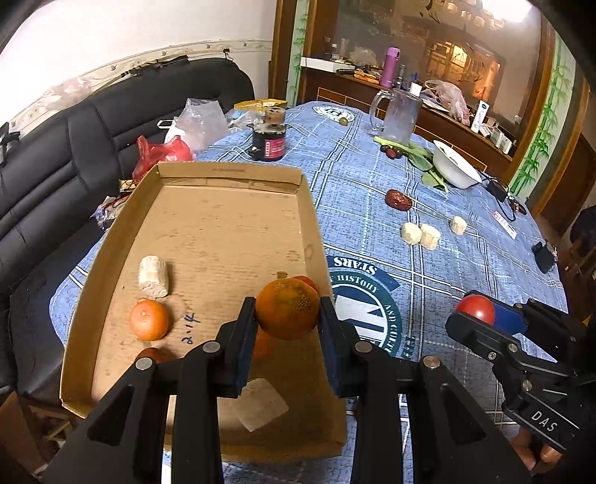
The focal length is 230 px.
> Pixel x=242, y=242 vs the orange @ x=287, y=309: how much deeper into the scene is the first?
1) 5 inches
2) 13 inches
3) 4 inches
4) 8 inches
1
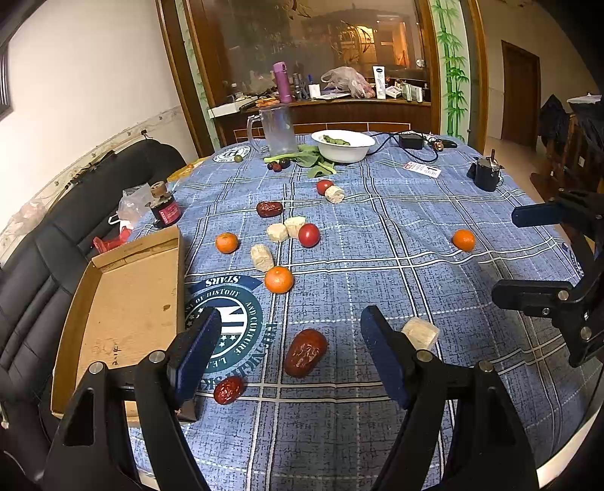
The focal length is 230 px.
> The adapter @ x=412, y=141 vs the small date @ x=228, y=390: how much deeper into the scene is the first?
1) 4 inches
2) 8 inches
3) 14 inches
3
